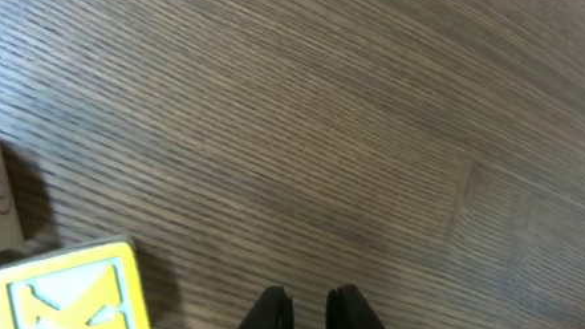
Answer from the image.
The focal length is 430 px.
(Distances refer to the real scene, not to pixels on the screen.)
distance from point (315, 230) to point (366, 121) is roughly 46mm
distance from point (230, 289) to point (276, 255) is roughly 19mm
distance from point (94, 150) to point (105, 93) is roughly 18mm
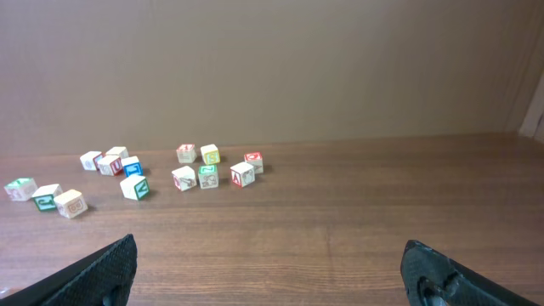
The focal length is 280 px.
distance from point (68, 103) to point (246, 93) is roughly 392mm
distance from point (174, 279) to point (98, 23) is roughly 497mm
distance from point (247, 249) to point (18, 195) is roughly 430mm
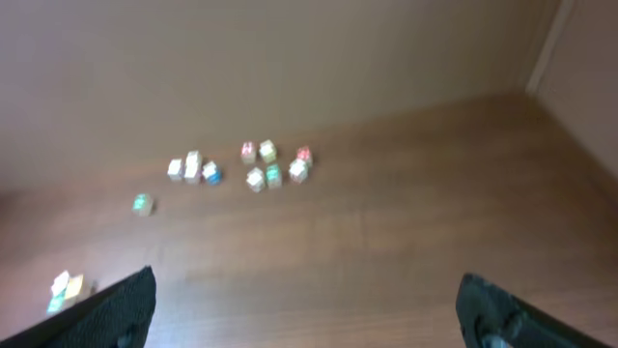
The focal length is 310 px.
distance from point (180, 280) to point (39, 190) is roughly 632mm
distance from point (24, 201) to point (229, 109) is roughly 675mm
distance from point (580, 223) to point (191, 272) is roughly 735mm
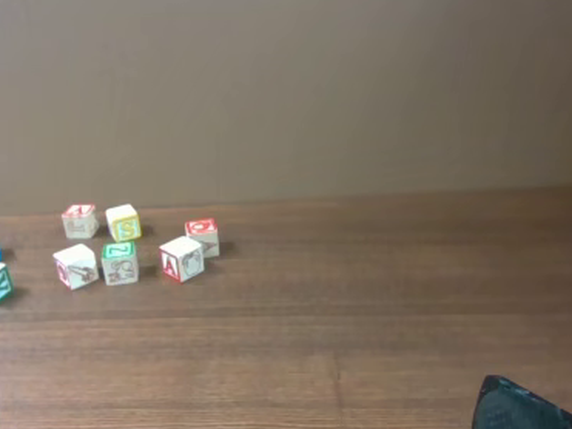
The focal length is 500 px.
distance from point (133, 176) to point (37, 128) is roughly 125mm
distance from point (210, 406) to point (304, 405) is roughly 63mm
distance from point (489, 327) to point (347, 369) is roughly 124mm
